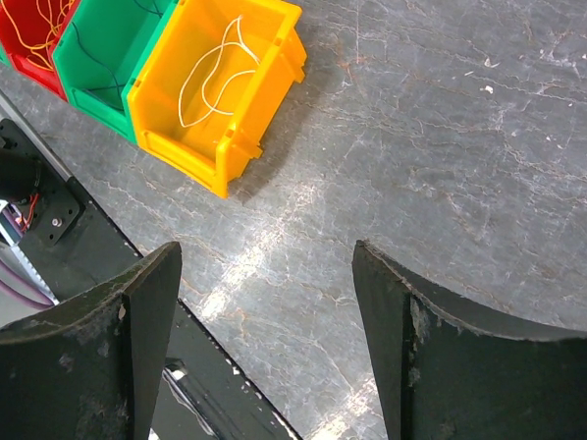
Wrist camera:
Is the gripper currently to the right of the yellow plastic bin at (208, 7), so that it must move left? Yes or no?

Yes

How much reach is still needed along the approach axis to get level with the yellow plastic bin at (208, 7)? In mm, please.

About 312 millimeters

